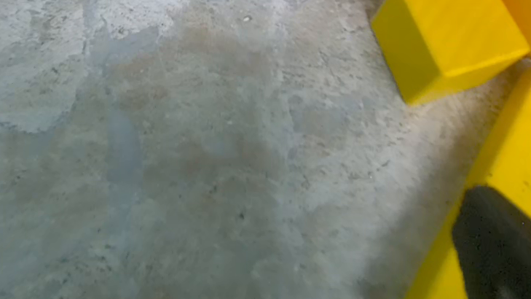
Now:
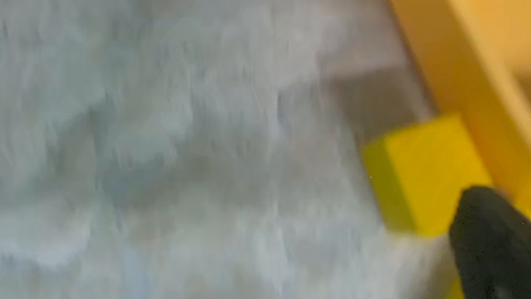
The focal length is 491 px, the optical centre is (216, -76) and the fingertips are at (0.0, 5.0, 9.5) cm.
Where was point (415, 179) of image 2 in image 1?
[435, 21]
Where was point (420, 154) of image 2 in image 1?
out of view
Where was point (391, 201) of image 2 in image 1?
[408, 49]
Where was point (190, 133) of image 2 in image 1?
[187, 5]
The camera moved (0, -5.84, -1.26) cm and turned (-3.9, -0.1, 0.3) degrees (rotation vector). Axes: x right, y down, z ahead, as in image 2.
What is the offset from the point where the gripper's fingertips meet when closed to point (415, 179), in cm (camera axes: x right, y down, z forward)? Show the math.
Match in image 1: (435, 21)
Lens distortion: small
Corrected for the turn = (435, 21) rotated by (3.9, 0.1, -0.3) degrees = (434, -14)
Parallax in y = -14 − 179 = -193 px
Pixels from centre = -14 − (-76) = 62 px
Depth = (focal length × move down − pixels from centre × move ahead) / parallax = (491 × (-5.84) − 62 × (-1.26)) / (-193) = (-2867.44 − (-78.12)) / (-193) = -2789.32 / (-193) = 14.5 cm
Right of the camera ≈ 5.9 cm
Down from the camera ≈ 7.1 cm
Offset = (right, down, depth) − fingertips = (5.9, 7.1, 14.5) − (0.0, 5.0, 9.5) = (5.9, 2.1, 5.0) cm
Between the fingers? no
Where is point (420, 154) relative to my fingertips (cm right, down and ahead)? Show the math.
Match in image 1: out of view, so can't triangulate
Depth ≈ 15.7 cm
Right of the camera ≈ 6.5 cm
Down from the camera ≈ 6.9 cm
Offset = (right, down, depth) − fingertips = (6.5, 6.9, 15.7) − (0.0, 5.0, 9.5) = (6.5, 1.9, 6.2) cm
Between the fingers? no
